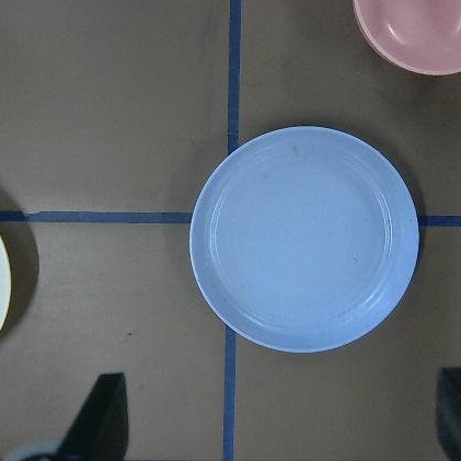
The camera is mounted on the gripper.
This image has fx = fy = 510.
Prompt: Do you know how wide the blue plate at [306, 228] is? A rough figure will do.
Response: 20 centimeters

